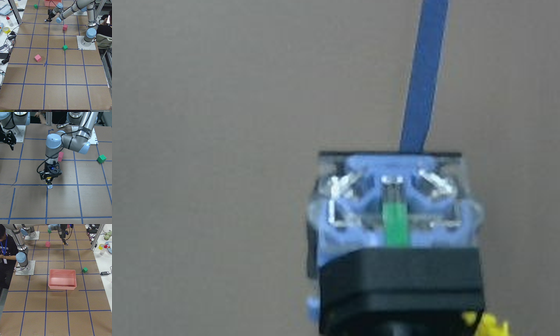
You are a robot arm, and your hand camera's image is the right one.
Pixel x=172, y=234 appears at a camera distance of 239 millimetres.
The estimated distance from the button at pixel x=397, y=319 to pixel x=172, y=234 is 122 millimetres.
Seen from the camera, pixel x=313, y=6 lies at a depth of 271 millimetres.
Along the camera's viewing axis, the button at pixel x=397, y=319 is 136 millimetres out.
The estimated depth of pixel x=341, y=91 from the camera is 262 millimetres.
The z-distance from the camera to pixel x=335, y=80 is 263 millimetres.
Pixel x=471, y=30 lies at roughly 275 millimetres from the camera.
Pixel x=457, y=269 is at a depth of 140 millimetres.
